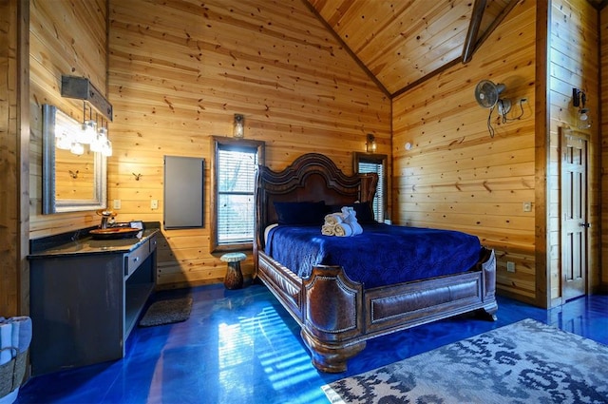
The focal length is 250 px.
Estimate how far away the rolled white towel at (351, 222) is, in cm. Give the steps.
Edge pixels: (344, 206), (356, 235)
Actual span: about 33.1 cm
Span in the image = sqrt((356 - 344)^2 + (235 - 206)^2) = 31 px
Depth = focal length * actual span / span in the image = 250 * 33.1 / 31 = 266.9 cm
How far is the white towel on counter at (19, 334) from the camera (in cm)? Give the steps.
Edge pixels: (18, 316), (22, 352)
Actual span: about 21.5 cm
Span in the image = sqrt((22 - 18)^2 + (352 - 316)^2) = 36 px
Depth = focal length * actual span / span in the image = 250 * 21.5 / 36 = 149.3 cm
